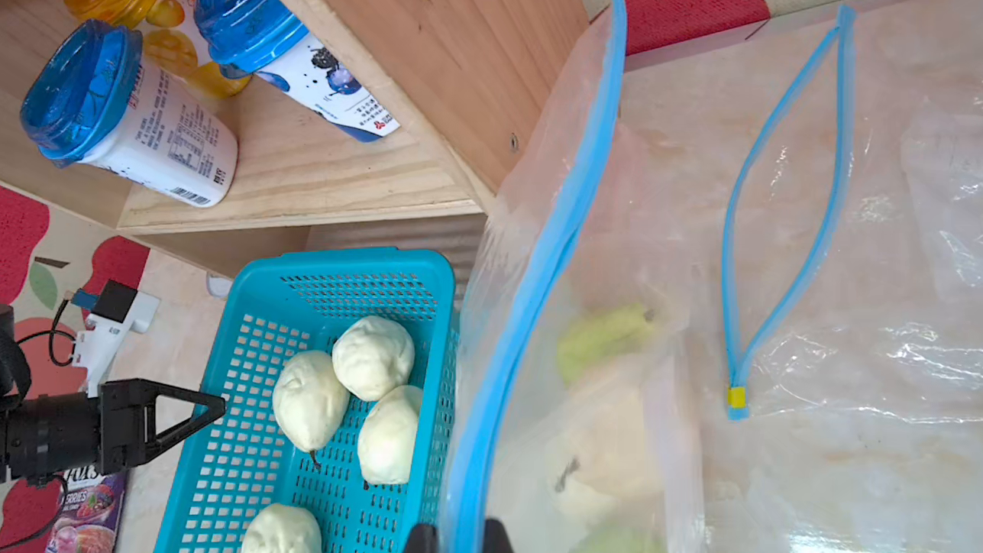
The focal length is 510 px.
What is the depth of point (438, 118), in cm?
21.6
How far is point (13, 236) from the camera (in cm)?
73.7
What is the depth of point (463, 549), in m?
0.086
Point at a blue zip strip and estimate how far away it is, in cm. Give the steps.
Position in the image: (739, 360)
Endpoints: (728, 376), (850, 9)
Size in pixels = sqrt((850 - 728)^2 + (376 - 9)^2) = 387 px
True size: about 29.9 cm
Distance = focal length * true size / size in pixels = 510 * 29.9 / 387 = 39.4 cm
